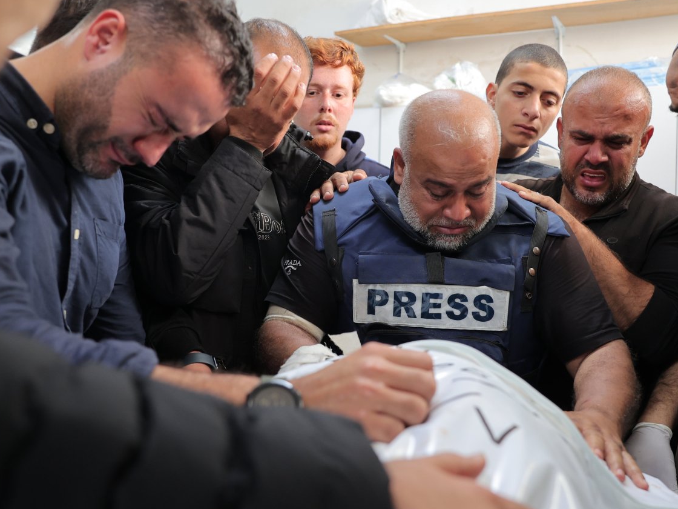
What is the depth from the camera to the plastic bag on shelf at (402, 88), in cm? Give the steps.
Edge pixels: (375, 100), (430, 89)
Real size across the line of sight ≈ 39.0 cm
Size in pixels = √((430 - 375)² + (100 - 89)²) = 56 px
Focal length ≈ 730 px
Depth = focal length × real size / size in pixels = 730 × 39.0 / 56 = 508.4 cm
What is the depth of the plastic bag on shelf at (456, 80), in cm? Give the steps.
Edge pixels: (433, 79), (485, 89)
Real size across the line of sight ≈ 34.2 cm
Size in pixels = √((485 - 433)² + (89 - 79)²) = 53 px
Depth = focal length × real size / size in pixels = 730 × 34.2 / 53 = 471.1 cm
